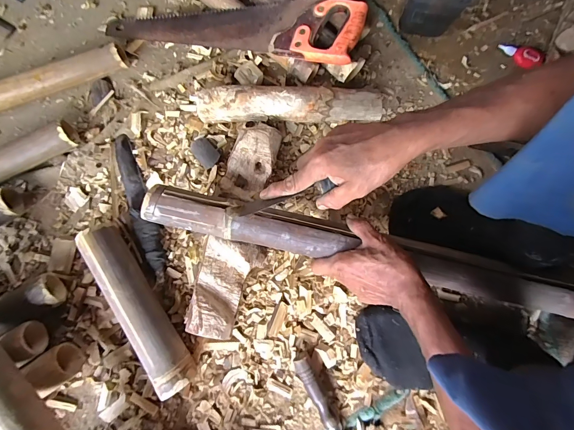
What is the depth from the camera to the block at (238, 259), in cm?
51.3
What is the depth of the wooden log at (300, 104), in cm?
56.9
